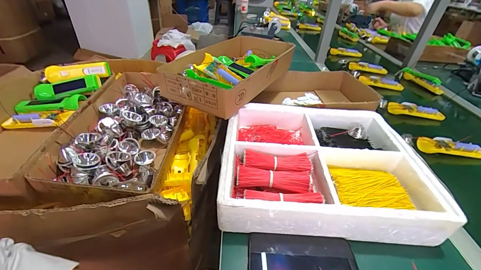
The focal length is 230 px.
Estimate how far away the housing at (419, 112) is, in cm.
74.1
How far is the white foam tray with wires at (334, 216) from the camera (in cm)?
49.0
